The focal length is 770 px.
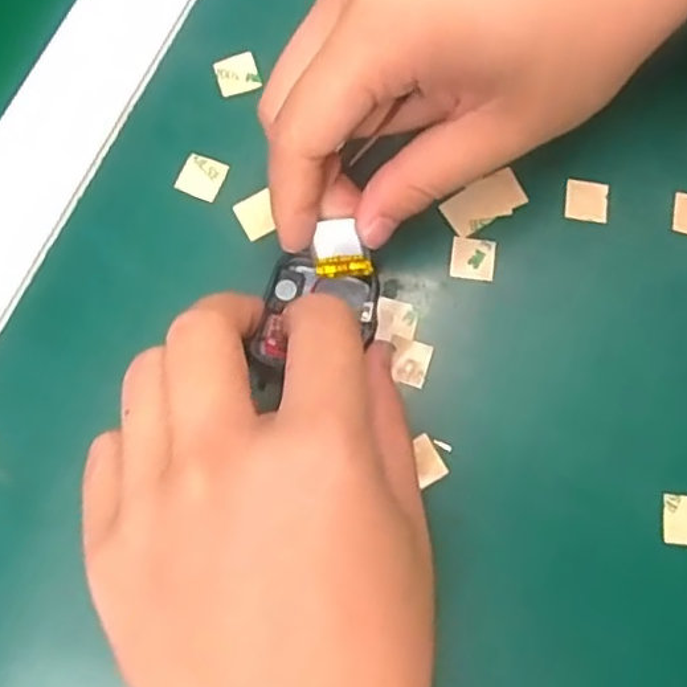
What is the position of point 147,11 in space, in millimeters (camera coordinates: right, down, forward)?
(-77, -130, 292)

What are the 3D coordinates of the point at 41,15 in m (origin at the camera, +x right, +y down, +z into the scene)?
(-0.151, -0.164, 0.374)

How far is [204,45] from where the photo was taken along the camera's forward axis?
28.7 cm

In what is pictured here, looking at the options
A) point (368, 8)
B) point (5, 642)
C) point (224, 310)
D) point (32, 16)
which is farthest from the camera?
point (32, 16)

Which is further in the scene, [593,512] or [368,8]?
[593,512]

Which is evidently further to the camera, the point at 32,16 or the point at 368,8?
the point at 32,16

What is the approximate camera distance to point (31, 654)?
0.25m

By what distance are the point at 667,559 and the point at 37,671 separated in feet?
0.66

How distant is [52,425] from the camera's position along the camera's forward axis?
10.45 inches

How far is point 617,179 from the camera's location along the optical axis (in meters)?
0.28

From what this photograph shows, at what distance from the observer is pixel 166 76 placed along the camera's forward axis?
28.5 cm

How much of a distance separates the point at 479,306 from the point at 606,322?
0.05 meters

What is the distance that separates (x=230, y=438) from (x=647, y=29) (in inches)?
6.07

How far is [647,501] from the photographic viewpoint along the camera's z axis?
256mm

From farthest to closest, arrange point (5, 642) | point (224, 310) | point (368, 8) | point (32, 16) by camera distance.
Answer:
1. point (32, 16)
2. point (5, 642)
3. point (224, 310)
4. point (368, 8)

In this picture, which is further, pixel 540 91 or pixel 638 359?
pixel 638 359

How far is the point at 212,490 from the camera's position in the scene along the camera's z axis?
0.18 m

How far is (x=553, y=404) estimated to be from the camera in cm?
26.4

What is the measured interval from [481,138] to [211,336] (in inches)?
3.73

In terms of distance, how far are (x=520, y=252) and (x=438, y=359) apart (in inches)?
1.96

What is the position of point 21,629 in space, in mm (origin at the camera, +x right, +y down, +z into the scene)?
(-100, 88, 251)

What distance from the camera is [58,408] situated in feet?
0.88

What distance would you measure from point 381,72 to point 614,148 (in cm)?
12.6
